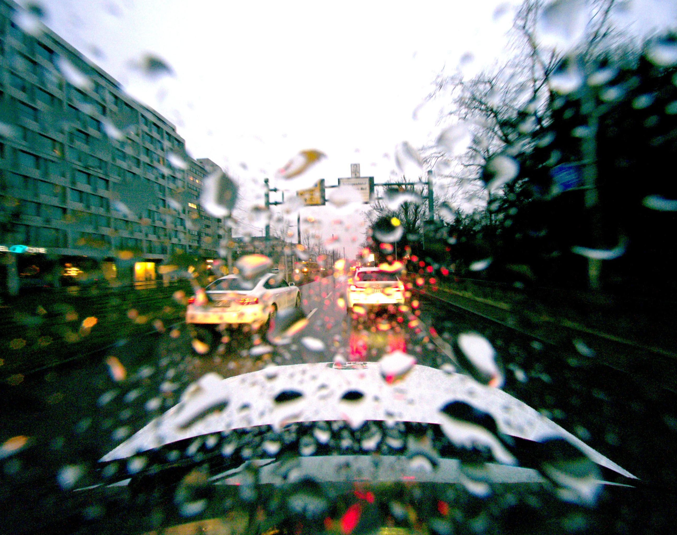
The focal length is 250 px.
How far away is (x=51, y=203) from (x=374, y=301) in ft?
149

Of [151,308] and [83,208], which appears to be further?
[83,208]

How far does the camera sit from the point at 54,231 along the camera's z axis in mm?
32401

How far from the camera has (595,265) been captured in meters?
5.55

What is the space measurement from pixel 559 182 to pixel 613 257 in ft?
8.20

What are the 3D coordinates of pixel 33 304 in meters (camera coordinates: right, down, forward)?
(-14.80, 1.81, 12.09)

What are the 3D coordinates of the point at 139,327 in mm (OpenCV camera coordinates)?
(-4808, 1444, 5971)

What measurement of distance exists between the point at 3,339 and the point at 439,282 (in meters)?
15.2

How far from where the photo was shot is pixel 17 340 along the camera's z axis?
17.9 ft

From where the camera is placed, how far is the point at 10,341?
5.27 meters

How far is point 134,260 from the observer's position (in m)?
45.0

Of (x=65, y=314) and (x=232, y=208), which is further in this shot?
(x=232, y=208)

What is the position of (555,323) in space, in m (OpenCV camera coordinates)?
(4.85, 1.29, 5.80)

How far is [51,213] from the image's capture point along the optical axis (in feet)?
104

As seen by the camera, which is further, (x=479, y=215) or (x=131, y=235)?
(x=131, y=235)

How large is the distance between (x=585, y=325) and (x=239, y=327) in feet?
22.2

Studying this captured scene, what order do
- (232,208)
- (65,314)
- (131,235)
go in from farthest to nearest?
(131,235)
(232,208)
(65,314)

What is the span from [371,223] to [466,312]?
385 inches

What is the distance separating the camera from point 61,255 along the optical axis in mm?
32709

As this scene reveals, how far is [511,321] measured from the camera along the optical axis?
250 inches

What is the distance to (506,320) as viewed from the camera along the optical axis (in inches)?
255

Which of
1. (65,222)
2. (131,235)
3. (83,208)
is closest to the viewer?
(65,222)

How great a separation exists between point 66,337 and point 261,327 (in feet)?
14.8
